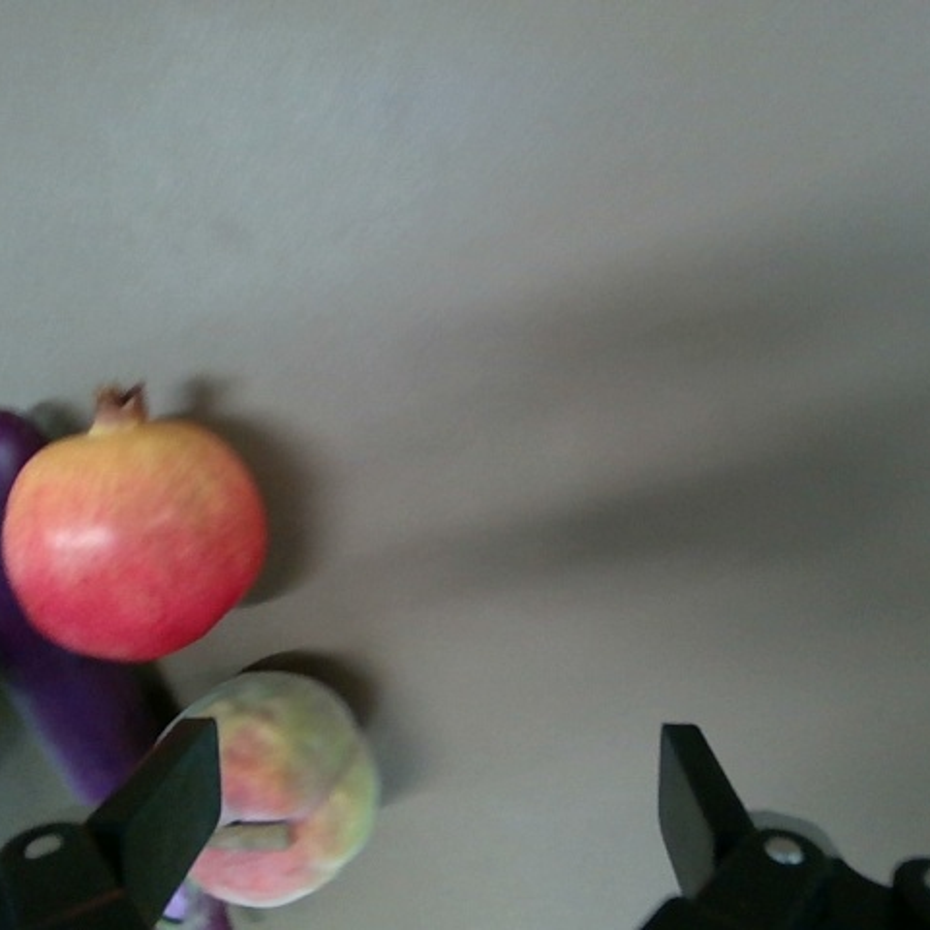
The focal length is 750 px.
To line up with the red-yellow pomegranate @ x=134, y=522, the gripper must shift left.
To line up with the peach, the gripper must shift left.
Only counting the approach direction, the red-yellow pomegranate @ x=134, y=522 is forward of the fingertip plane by 4.6 centimetres.
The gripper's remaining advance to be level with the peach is 6.8 centimetres.
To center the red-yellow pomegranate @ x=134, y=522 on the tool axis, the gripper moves 8.7 centimetres left and 4.0 centimetres up.
